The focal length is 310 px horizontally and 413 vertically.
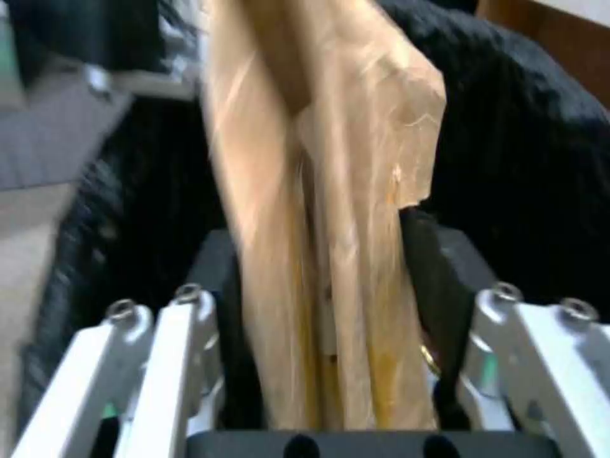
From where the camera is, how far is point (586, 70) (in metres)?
0.852

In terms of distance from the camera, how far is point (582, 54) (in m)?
0.855

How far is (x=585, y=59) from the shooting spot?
0.850 meters
